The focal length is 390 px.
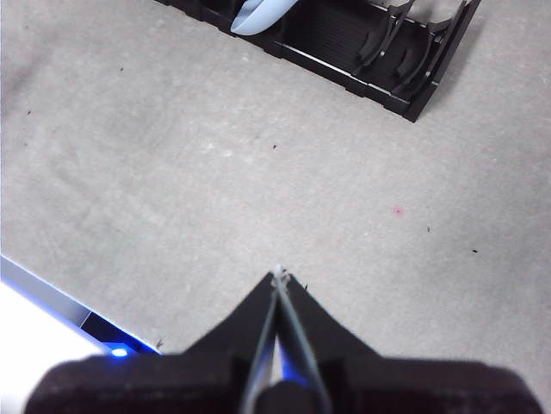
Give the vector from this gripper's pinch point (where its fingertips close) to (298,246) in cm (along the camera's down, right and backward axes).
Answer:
(1.9, 1.8, -29.3)

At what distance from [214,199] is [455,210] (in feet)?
0.884

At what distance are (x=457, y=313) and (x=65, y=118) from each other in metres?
0.495

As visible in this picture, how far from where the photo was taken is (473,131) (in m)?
0.457

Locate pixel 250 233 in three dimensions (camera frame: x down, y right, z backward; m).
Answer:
(0.031, -0.036, -0.431)

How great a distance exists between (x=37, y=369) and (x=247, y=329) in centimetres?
41.6

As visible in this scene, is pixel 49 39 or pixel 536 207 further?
pixel 49 39

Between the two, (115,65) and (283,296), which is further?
(115,65)

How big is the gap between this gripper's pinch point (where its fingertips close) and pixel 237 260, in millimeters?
296

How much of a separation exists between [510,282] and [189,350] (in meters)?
0.428

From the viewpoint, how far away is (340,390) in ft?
0.198

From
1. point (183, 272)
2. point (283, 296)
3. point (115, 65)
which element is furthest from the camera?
point (115, 65)

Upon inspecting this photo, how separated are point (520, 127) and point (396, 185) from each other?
0.541ft

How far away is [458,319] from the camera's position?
0.405 m

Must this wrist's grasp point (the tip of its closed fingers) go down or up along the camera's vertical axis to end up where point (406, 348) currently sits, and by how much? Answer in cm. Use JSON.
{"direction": "down", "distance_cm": 12.0}

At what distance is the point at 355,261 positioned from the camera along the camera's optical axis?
421 mm

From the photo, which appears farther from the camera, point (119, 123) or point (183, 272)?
point (119, 123)

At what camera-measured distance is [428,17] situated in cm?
49.8

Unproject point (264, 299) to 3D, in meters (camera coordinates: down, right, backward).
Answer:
(0.026, -0.005, -0.106)

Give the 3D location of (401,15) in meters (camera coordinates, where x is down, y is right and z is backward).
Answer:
(-0.221, 0.138, -0.453)

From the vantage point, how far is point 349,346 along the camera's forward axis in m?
0.084

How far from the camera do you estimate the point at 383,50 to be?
0.402m

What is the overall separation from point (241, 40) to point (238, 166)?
6.63 inches

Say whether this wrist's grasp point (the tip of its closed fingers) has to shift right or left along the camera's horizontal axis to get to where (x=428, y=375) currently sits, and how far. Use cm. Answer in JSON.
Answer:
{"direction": "right", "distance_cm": 2.1}

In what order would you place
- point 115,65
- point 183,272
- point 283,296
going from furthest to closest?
point 115,65, point 183,272, point 283,296

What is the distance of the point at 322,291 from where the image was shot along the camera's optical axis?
41.4 centimetres

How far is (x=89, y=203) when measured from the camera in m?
0.441
